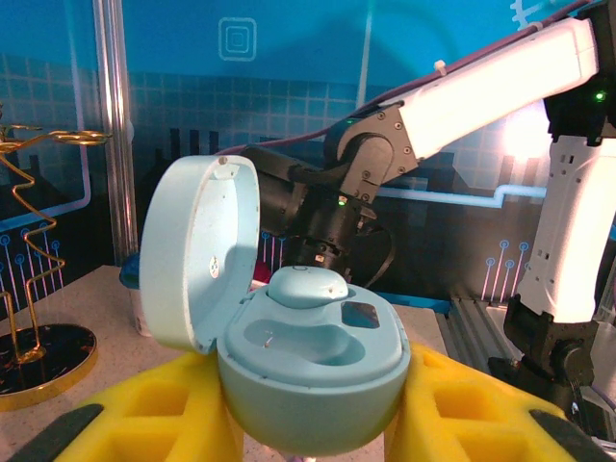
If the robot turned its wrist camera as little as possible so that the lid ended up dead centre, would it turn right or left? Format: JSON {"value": "left"}
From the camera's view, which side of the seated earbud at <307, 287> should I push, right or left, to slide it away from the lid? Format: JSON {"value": "left"}
